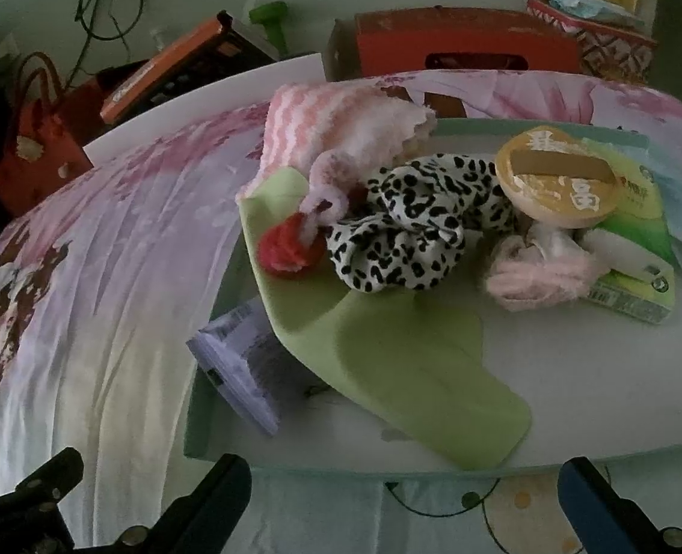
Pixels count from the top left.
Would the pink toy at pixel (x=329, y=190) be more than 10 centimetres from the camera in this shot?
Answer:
Yes
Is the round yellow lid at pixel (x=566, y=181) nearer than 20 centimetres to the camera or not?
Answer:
Yes
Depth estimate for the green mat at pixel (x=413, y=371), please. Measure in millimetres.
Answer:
138 millimetres
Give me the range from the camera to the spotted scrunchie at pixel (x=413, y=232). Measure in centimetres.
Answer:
13.6 centimetres
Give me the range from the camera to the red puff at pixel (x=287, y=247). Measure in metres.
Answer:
0.149 metres
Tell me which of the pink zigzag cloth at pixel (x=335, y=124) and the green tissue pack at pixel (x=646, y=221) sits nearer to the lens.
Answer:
The green tissue pack
